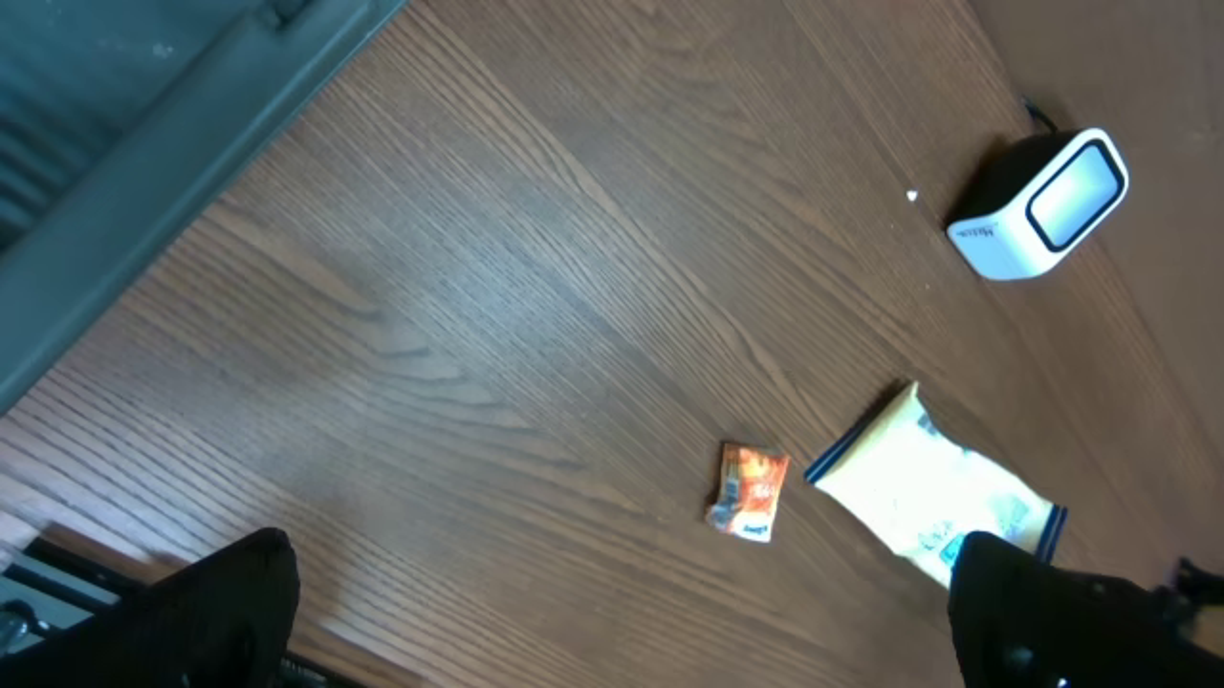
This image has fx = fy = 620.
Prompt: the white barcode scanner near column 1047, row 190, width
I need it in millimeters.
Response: about 102 mm

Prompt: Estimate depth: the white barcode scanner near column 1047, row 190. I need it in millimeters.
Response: about 528 mm

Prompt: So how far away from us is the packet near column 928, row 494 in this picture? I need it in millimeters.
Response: about 588 mm

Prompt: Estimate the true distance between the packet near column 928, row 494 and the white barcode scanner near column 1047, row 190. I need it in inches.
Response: about 11.4 in

